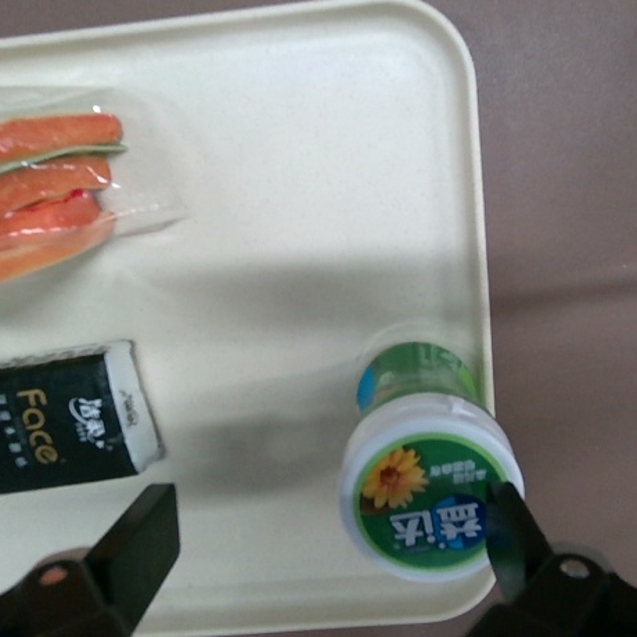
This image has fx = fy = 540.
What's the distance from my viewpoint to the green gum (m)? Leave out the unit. 0.153
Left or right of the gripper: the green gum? right
